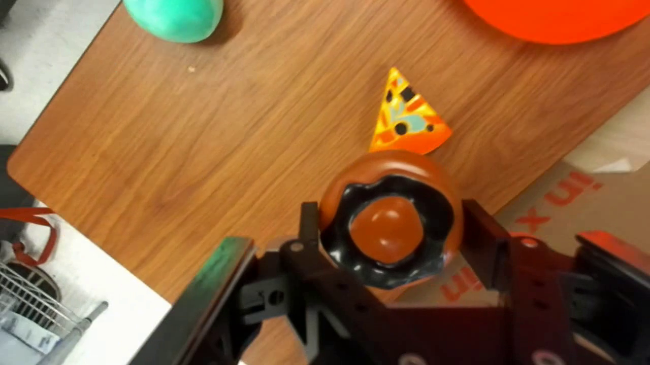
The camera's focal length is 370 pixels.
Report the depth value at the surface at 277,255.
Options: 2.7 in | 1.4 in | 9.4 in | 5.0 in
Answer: 5.0 in
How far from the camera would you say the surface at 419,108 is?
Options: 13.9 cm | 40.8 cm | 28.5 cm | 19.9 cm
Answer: 28.5 cm
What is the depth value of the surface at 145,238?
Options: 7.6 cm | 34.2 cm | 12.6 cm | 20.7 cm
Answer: 34.2 cm
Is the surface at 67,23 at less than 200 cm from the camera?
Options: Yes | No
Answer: Yes
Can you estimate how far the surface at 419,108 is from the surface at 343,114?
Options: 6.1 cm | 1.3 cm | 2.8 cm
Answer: 6.1 cm
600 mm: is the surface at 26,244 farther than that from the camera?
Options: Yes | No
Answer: Yes
